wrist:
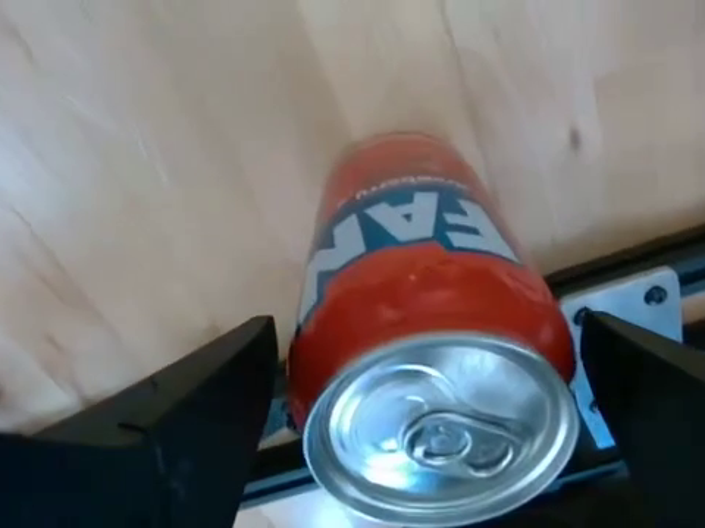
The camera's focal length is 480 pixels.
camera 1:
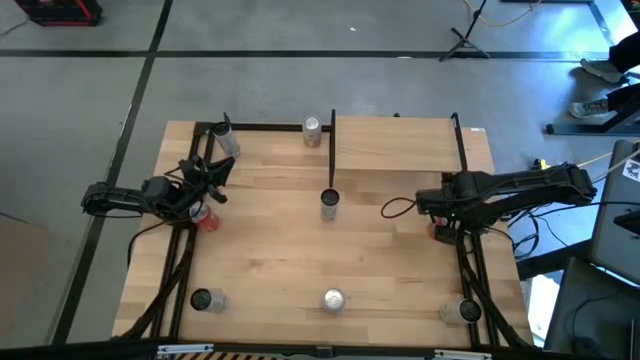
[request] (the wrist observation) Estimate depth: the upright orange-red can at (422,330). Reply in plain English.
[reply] Maybe 7.9 centimetres.
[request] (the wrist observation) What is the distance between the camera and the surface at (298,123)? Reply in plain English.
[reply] Estimated at 18.2 centimetres.
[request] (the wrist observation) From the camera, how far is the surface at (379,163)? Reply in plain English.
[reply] 15.0 centimetres or so.
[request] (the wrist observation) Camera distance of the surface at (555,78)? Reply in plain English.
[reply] Somewhere near 17.2 centimetres.
